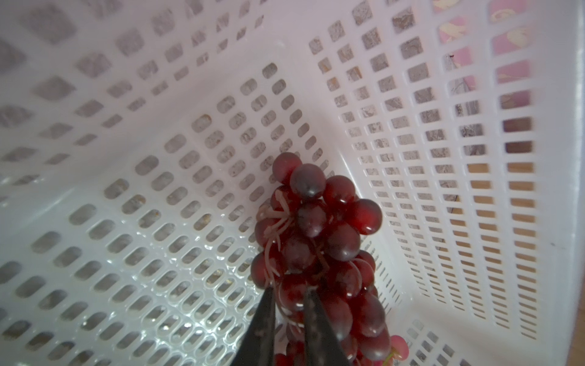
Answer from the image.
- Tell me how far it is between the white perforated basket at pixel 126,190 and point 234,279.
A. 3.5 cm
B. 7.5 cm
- B
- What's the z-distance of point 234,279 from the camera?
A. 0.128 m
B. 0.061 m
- A
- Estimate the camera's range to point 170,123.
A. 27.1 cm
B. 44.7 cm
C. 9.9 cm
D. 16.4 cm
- C
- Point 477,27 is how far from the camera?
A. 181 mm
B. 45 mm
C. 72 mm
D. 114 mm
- C
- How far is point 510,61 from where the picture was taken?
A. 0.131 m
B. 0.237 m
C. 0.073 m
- C
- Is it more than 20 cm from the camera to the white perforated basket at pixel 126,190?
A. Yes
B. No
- B
